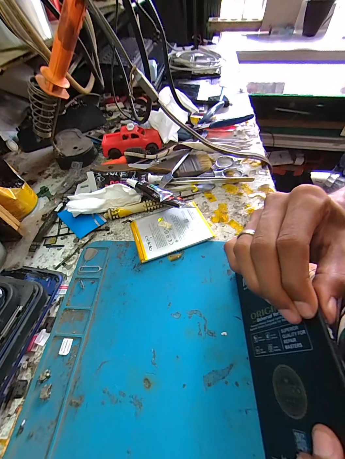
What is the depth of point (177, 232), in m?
0.24
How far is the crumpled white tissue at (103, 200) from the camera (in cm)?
26.8
